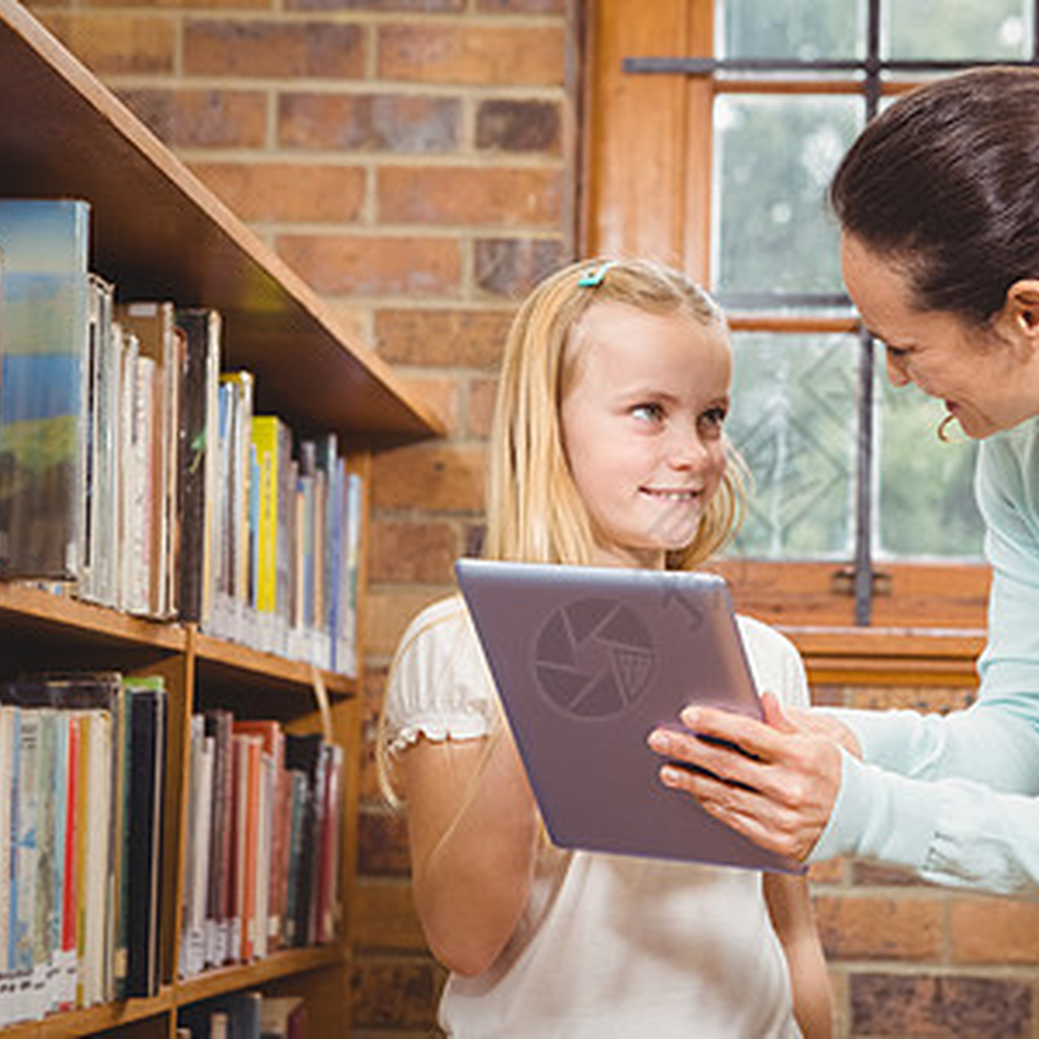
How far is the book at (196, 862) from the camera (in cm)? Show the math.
Endpoints: (203, 714), (191, 976)
Physical size ~ 25.7 cm
Size in the image = sqrt((203 - 191)**2 + (976 - 714)**2) = 262 px
Focal length ~ 1950 px
Depth = focal length * physical size / size in the image = 1950 * 25.7 / 262 = 191.3 cm
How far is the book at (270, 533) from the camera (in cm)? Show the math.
Endpoints: (270, 415), (270, 647)
Physical size ~ 25.6 cm
Size in the image = 647 - 415 = 232 px
Depth = focal length * physical size / size in the image = 1950 * 25.6 / 232 = 215.2 cm
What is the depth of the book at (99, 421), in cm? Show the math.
Endpoints: (97, 276), (97, 603)
Physical size ~ 26.2 cm
Size in the image = 603 - 276 = 327 px
Depth = focal length * physical size / size in the image = 1950 * 26.2 / 327 = 156.2 cm
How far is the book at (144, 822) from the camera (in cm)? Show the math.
Endpoints: (146, 689), (141, 997)
Physical size ~ 26.4 cm
Size in the image = sqrt((146 - 141)**2 + (997 - 689)**2) = 308 px
Depth = focal length * physical size / size in the image = 1950 * 26.4 / 308 = 167.1 cm
